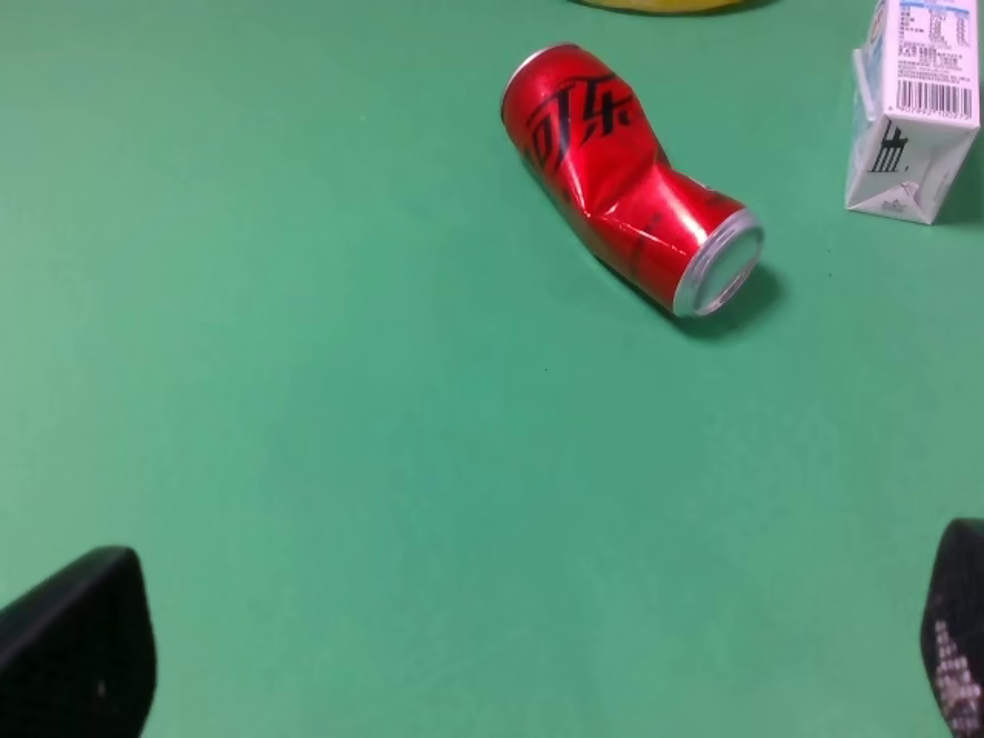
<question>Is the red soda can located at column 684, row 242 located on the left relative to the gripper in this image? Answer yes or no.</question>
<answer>no</answer>
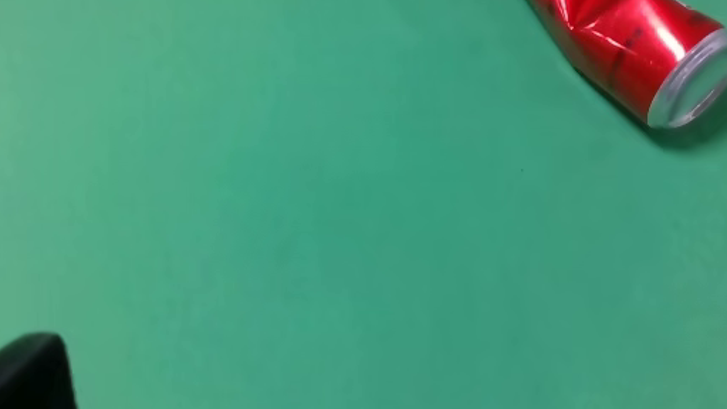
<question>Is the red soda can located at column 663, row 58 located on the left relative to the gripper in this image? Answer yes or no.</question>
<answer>no</answer>
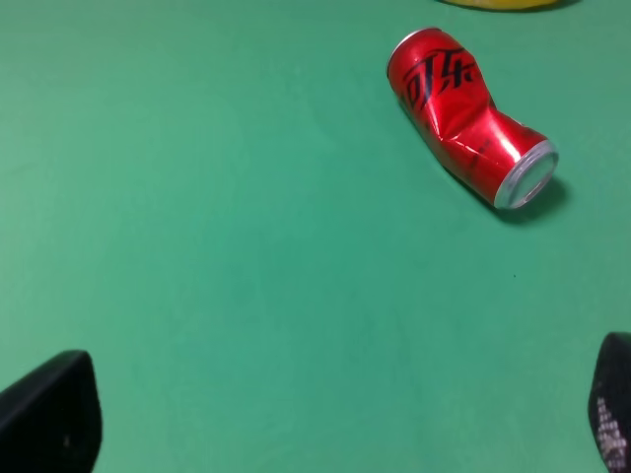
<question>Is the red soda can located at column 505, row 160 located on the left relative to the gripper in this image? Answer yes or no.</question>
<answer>no</answer>
